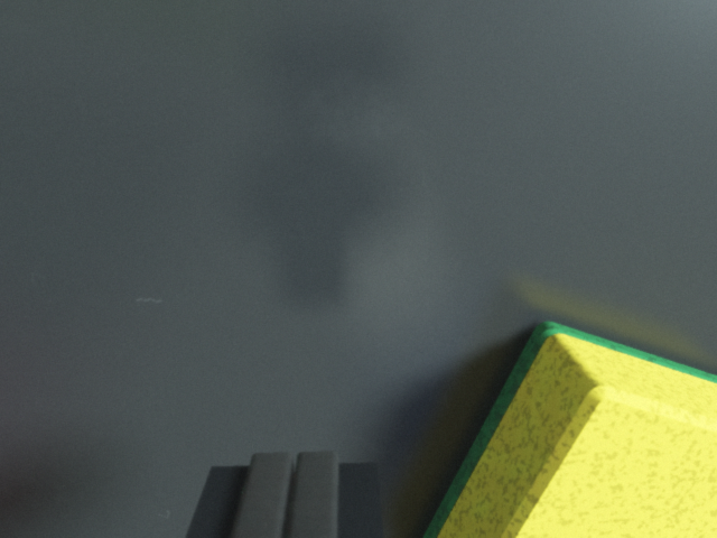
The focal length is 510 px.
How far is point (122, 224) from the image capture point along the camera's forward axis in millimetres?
123

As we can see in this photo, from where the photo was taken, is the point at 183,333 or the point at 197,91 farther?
the point at 183,333

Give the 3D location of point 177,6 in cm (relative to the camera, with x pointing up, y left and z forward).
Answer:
(5.5, 3.8, 10.7)

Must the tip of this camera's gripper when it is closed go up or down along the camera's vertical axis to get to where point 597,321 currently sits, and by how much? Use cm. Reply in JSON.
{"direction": "up", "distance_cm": 2.7}

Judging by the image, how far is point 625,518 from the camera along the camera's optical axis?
4.73 inches

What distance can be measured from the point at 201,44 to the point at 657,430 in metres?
0.13

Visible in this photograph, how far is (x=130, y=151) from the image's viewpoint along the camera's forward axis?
11.7 cm

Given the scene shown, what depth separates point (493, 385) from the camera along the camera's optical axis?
0.14m

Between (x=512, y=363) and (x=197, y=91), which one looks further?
(x=512, y=363)

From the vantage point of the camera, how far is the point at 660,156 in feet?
0.41

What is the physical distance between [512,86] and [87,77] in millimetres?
95

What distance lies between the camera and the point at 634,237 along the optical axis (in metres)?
0.13

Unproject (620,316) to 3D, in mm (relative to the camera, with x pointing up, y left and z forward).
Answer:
(-13, -71, 139)

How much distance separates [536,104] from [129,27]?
0.09m

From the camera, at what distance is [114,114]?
11.4 cm

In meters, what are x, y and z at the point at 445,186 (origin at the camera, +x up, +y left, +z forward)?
(0.020, -0.021, 0.124)

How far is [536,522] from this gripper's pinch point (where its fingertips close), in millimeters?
62

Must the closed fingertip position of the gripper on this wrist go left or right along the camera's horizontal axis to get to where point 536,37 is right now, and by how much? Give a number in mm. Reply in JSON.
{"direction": "right", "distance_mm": 50}

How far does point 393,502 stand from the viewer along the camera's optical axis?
159 millimetres

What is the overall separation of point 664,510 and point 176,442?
0.13 m

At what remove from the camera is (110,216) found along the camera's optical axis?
12.2 cm

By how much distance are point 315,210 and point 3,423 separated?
0.11 meters

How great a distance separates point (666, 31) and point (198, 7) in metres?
0.10

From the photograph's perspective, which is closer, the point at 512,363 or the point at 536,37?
the point at 536,37

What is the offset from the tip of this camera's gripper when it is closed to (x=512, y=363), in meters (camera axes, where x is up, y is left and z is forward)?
(0.015, -0.054, 0.052)
